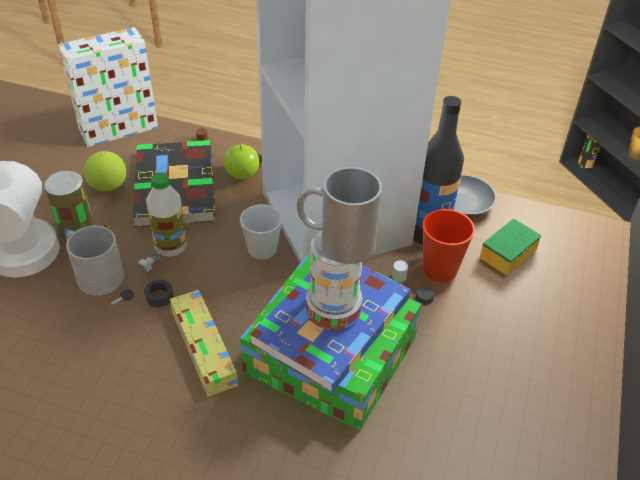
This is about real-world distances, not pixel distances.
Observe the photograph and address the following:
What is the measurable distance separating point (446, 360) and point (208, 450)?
0.408 meters

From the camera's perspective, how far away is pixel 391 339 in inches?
44.94

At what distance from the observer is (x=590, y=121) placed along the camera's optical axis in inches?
98.08

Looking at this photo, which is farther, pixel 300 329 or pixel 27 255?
pixel 27 255

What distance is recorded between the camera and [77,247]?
1.306m

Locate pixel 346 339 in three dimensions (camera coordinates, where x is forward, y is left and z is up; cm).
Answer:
(111.0, -3.9, -14.8)

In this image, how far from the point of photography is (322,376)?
1062 mm

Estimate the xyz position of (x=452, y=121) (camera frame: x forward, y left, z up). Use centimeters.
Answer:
(124.1, -22.0, 19.7)

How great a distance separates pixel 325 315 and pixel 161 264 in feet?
1.326

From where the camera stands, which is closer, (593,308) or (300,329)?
(300,329)

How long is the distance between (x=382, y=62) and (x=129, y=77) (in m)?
0.663

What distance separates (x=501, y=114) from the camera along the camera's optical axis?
282.3 cm

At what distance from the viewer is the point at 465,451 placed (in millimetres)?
1110

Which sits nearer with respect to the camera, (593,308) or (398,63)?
(398,63)

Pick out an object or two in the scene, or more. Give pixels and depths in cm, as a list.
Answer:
- box (109,85): 153.3 cm

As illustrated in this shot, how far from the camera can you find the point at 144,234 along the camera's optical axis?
141.9 centimetres

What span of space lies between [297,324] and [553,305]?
1.588ft

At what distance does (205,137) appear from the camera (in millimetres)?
1613
